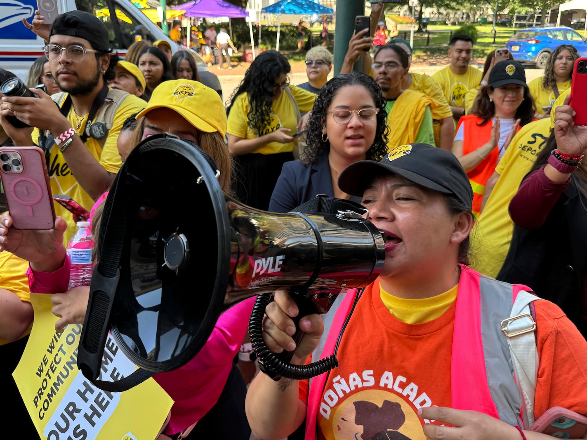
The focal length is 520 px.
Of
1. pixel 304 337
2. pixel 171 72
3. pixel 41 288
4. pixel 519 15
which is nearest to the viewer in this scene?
pixel 304 337

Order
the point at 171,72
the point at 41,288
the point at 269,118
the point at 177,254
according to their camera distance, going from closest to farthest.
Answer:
the point at 177,254 → the point at 41,288 → the point at 269,118 → the point at 171,72

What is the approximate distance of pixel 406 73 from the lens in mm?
4824

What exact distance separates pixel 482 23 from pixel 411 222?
136 feet

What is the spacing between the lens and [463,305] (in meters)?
1.50

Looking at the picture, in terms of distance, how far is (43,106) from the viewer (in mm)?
2464

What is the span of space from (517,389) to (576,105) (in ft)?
4.80

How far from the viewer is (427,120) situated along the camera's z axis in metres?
3.99

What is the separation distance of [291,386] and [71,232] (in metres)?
1.72

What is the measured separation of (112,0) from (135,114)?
221 inches

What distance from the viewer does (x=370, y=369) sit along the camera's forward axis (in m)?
1.53

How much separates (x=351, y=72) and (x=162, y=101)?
60.4 inches

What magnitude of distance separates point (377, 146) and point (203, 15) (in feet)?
71.4

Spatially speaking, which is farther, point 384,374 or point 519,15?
point 519,15

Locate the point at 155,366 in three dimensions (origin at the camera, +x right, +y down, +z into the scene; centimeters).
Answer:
(-26, 27, 97)

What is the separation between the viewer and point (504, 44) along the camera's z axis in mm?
26203

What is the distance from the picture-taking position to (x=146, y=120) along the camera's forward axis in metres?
2.19

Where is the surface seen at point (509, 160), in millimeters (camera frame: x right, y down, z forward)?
(1326, -364, 3135)

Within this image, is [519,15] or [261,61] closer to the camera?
[261,61]

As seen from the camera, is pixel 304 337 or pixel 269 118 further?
pixel 269 118

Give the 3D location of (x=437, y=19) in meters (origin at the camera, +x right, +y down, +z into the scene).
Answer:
(10.93, -15.26, 39.03)

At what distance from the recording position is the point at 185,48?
8.33m

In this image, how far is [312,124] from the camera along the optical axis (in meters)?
2.99
